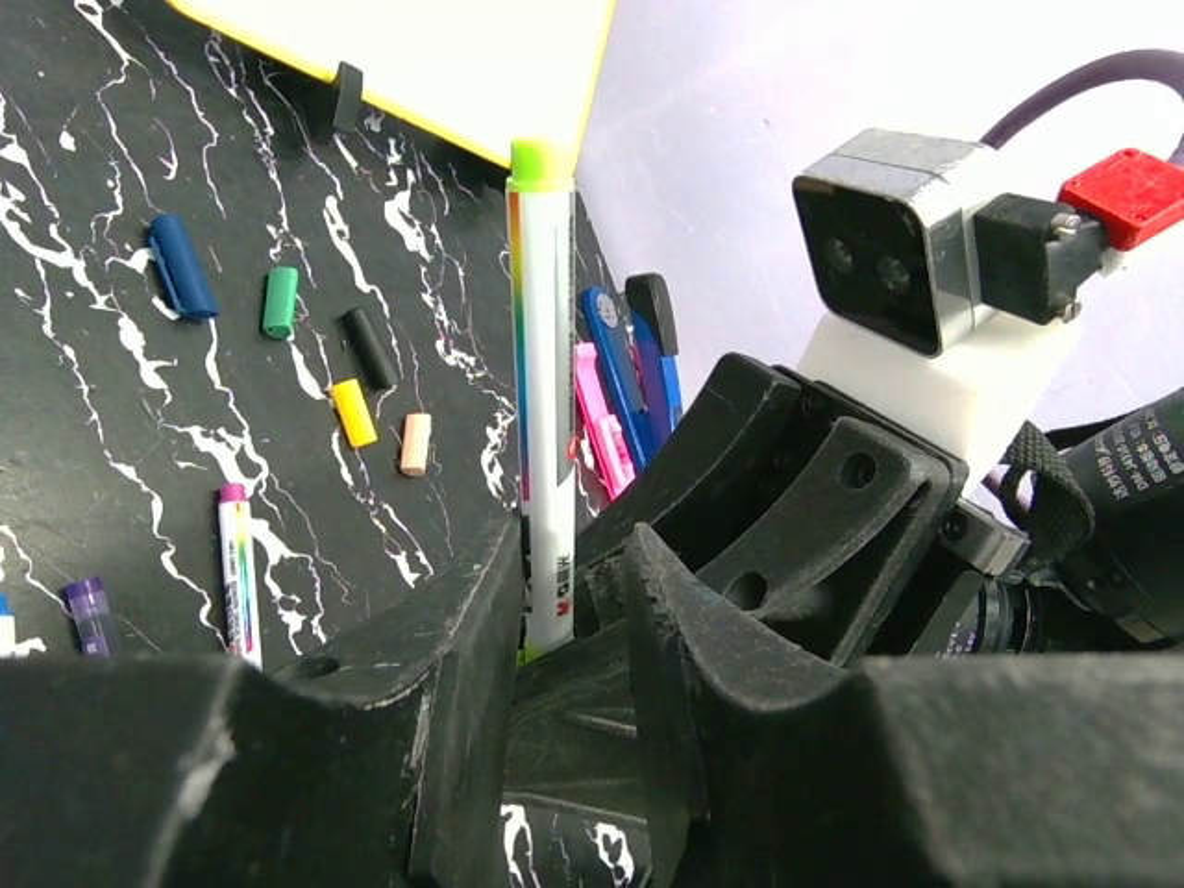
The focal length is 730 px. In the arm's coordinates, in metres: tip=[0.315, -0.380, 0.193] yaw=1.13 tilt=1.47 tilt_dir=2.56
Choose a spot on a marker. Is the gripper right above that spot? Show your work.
Marker: at (541, 189)
Going straight down, the gripper lands at: (134, 659)
Offset right in the picture ≈ -0.050 m, ignoring height (the point only appears right of the landing spot because of the viewpoint)
Offset up in the picture ≈ 0.036 m
Picture right, in the arm's axes = (cos(yaw), sin(yaw)) = (cos(1.13), sin(1.13)) = (0.427, 0.904)
Picture up, in the arm's axes = (-sin(yaw), cos(yaw)) = (-0.904, 0.427)
Move = offset right × picture right + offset up × picture up = -0.050 × (0.427, 0.904) + 0.036 × (-0.904, 0.427) = (-0.054, -0.030) m
New position = tip + move = (0.315, -0.380) + (-0.054, -0.030) = (0.261, -0.410) m
Length of the move = √((-0.054)² + (-0.030)²) = 0.062 m
Lined up (within 0.02 m)? 0.062 ≥ 0.02, so no
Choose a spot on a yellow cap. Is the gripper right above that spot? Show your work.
Yellow cap: at (346, 393)
Going straight down, the gripper lands at: (134, 659)
Offset right in the picture ≈ 0.051 m
Offset up in the picture ≈ 0.131 m
Picture right, in the arm's axes = (cos(yaw), sin(yaw)) = (cos(1.13), sin(1.13)) = (0.427, 0.904)
Picture up, in the arm's axes = (-sin(yaw), cos(yaw)) = (-0.904, 0.427)
Move = offset right × picture right + offset up × picture up = 0.051 × (0.427, 0.904) + 0.131 × (-0.904, 0.427) = (-0.097, 0.102) m
New position = tip + move = (0.315, -0.380) + (-0.097, 0.102) = (0.218, -0.278) m
Length of the move = √((-0.097)² + 0.102²) = 0.141 m
Lined up (within 0.02 m)? 0.141 ≥ 0.02, so no
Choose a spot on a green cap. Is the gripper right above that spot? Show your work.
Green cap: at (285, 278)
Going straight down, the gripper lands at: (134, 659)
Offset right in the picture ≈ 0.007 m
Offset up in the picture ≈ 0.167 m
Picture right, in the arm's axes = (cos(yaw), sin(yaw)) = (cos(1.13), sin(1.13)) = (0.427, 0.904)
Picture up, in the arm's axes = (-sin(yaw), cos(yaw)) = (-0.904, 0.427)
Move = offset right × picture right + offset up × picture up = 0.007 × (0.427, 0.904) + 0.167 × (-0.904, 0.427) = (-0.148, 0.078) m
New position = tip + move = (0.315, -0.380) + (-0.148, 0.078) = (0.167, -0.302) m
Length of the move = √((-0.148)² + 0.078²) = 0.167 m
Lined up (within 0.02 m)? 0.167 ≥ 0.02, so no
